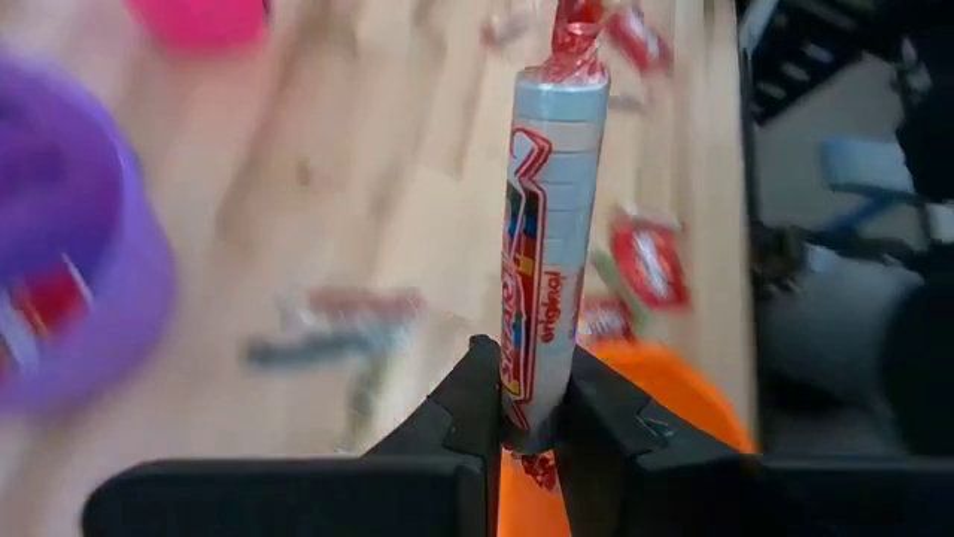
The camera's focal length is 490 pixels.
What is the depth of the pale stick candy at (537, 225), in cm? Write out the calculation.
Actual span ~ 1.2 cm
Edges: (504, 222), (589, 230)
Span in the image = sqrt((589 - 504)**2 + (230 - 222)**2) = 85 px
Distance from the camera = focal length * actual span / span in the image = 490 * 1.2 / 85 = 6.9 cm
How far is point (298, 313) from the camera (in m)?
0.359
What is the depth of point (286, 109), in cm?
41.1
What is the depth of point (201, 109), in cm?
38.9
